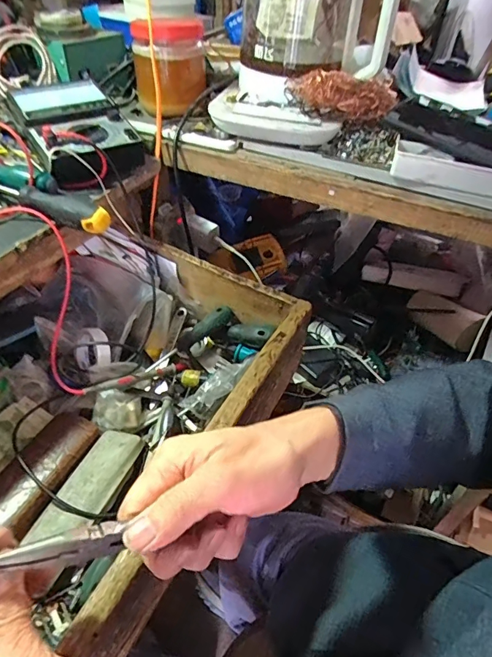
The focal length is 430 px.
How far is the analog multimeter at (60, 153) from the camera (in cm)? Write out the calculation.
Endpoints: (49, 85), (111, 184)
Actual size: about 13.7 cm
Size in the image = sqrt((111 - 49)^2 + (184 - 85)^2) = 117 px
Distance = focal length * actual size / size in the image = 430 * 13.7 / 117 = 50.4 cm
